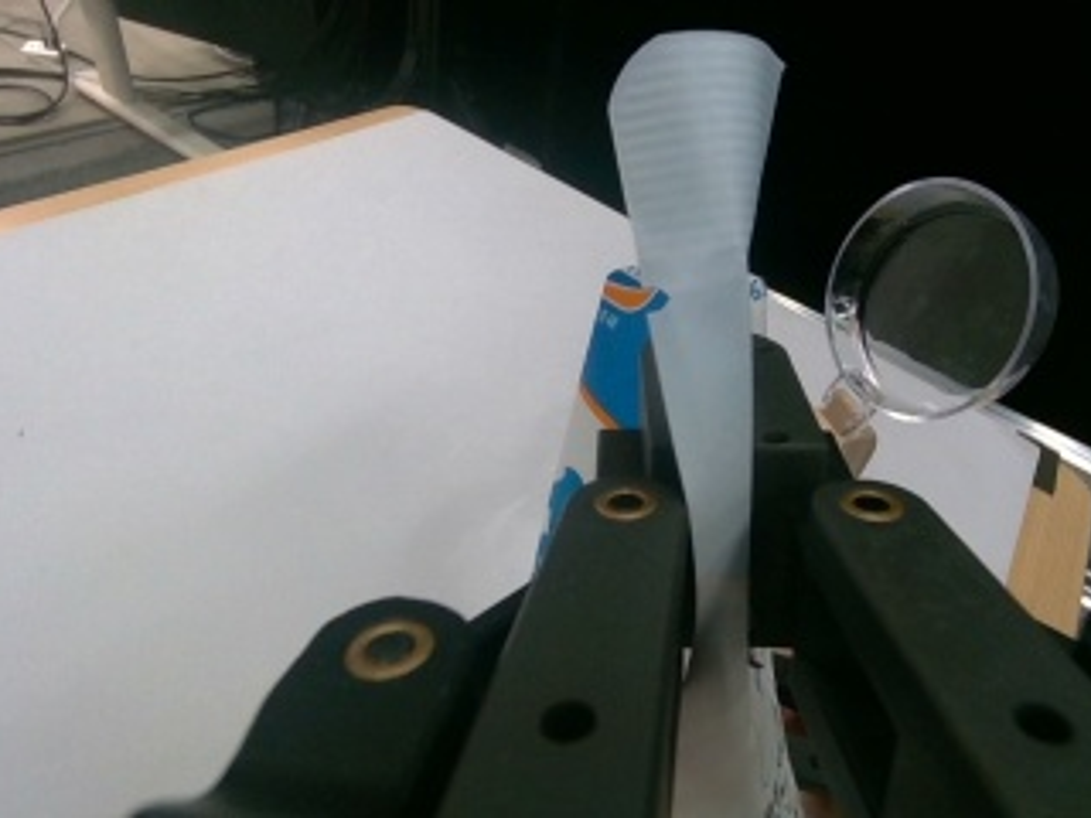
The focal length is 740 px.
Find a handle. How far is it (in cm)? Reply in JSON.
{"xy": [946, 298], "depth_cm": 25.4}
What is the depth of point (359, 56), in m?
1.54
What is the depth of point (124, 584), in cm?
25.9
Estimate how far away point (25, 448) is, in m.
0.29
